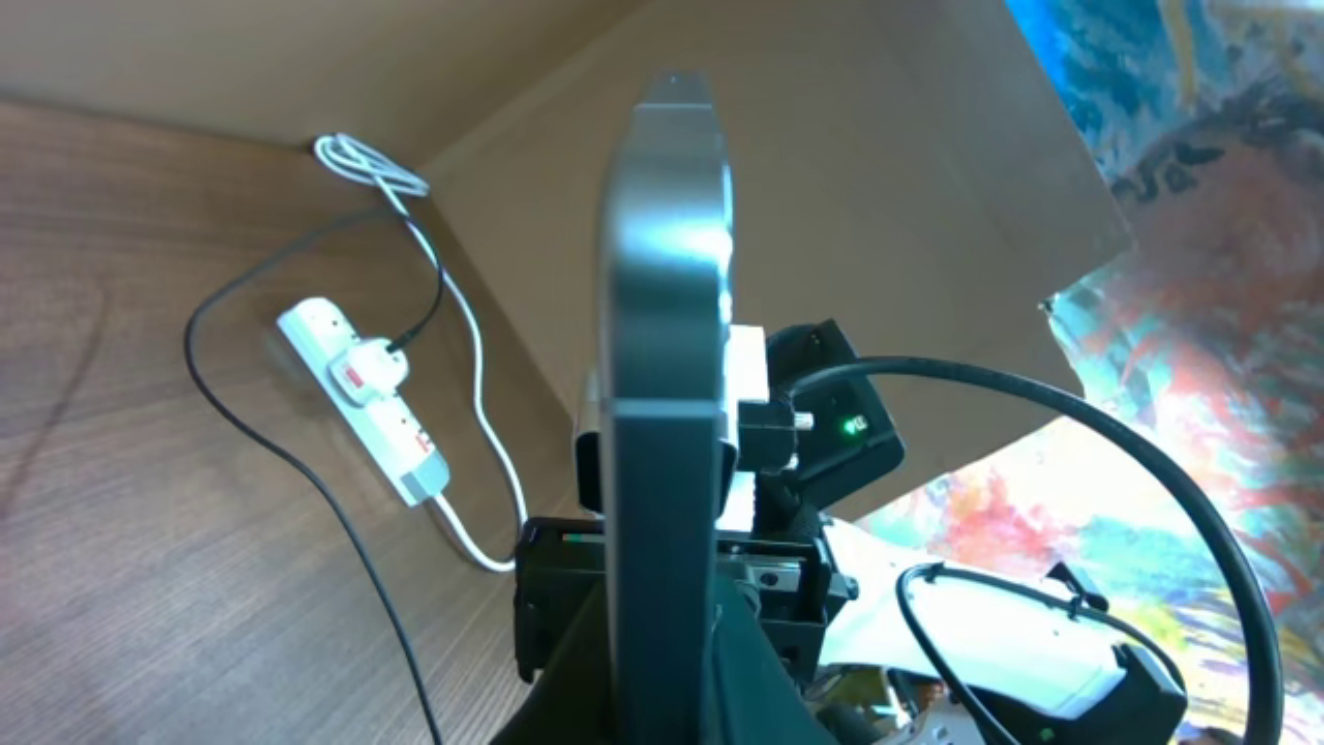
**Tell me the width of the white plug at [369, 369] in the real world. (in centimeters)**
5.1 cm.

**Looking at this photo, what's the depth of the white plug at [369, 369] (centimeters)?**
56.5 cm.

